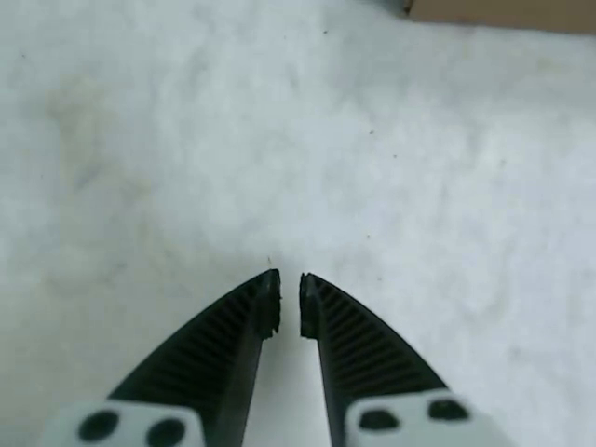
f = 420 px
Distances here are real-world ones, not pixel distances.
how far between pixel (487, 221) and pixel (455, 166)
0.024m
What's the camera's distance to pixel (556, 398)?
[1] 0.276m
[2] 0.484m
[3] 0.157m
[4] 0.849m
[3] 0.157m
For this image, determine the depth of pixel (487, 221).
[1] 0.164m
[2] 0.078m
[1] 0.164m
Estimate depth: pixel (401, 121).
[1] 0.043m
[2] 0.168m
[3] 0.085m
[2] 0.168m
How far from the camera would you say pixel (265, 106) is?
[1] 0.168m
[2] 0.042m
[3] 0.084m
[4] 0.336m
[1] 0.168m
